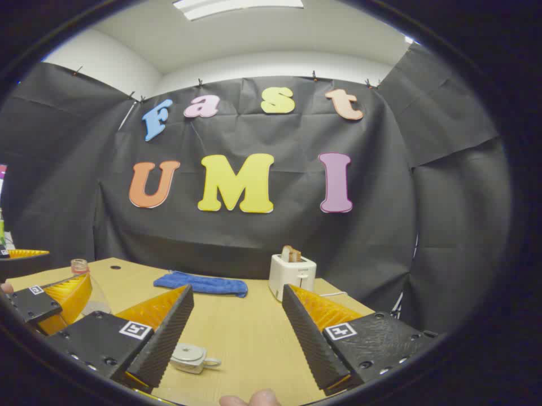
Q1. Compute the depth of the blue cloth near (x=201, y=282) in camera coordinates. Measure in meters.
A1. roughly 0.585 m

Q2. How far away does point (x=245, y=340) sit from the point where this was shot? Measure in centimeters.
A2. roughly 28.8 cm

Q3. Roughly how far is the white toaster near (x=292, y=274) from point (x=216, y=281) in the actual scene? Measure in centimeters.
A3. roughly 31.4 cm

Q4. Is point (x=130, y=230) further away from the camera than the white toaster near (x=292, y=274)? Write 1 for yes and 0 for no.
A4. 1

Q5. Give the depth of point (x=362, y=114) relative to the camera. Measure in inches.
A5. roughly 32.5 in

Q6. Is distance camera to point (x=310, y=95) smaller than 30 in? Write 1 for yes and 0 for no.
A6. 0

